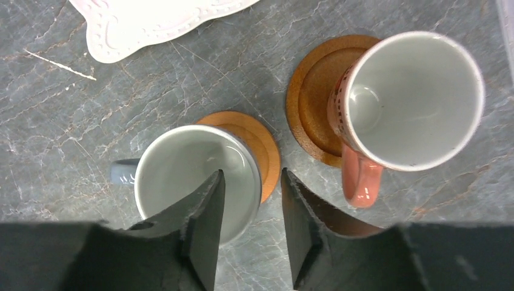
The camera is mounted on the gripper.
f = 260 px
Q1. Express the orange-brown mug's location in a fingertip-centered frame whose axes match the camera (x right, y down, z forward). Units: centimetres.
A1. (10.6, -4.5, 3.1)

